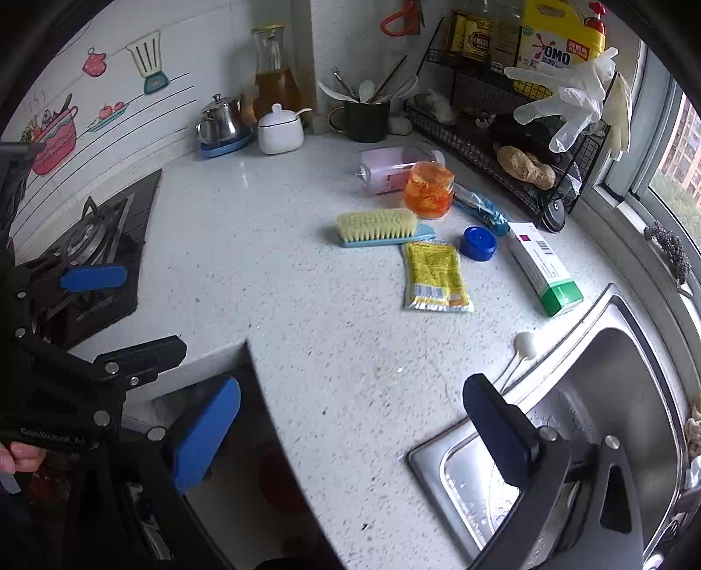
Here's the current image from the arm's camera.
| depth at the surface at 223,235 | 30 centimetres. |
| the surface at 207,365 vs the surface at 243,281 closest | The surface at 207,365. |
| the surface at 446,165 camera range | 39 centimetres. |
